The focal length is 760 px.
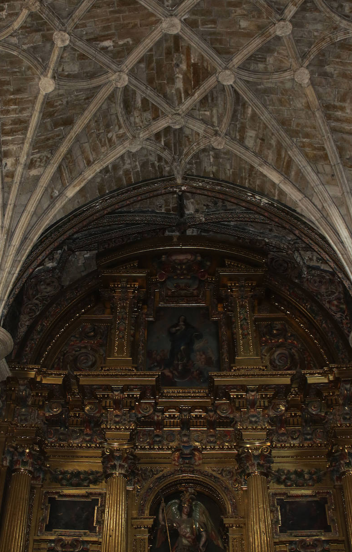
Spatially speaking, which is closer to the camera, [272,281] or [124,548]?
[124,548]

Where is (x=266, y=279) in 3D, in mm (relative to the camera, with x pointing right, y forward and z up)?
(1900, 16032, -76)

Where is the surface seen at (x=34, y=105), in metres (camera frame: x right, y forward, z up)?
(-2.54, 13.64, 3.07)

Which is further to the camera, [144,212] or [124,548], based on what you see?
[144,212]

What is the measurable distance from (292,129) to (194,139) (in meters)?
2.05

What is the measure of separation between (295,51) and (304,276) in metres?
4.61

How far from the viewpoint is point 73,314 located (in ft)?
51.8

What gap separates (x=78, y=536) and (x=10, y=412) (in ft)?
8.19

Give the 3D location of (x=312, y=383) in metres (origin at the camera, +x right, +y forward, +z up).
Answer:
(2.50, 14.04, -1.98)

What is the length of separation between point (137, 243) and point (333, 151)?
15.9 ft

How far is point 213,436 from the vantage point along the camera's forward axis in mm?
14094

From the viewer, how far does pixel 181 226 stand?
53.5 ft

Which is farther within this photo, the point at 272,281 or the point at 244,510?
the point at 272,281

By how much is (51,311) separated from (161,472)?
4.03 meters

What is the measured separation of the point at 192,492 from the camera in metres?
13.6

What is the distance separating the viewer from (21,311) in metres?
15.2

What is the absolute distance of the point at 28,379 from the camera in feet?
45.9

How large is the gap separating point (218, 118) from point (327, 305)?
4295 millimetres

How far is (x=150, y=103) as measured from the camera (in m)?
14.7

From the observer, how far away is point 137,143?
14.9 m

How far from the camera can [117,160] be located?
14909 mm
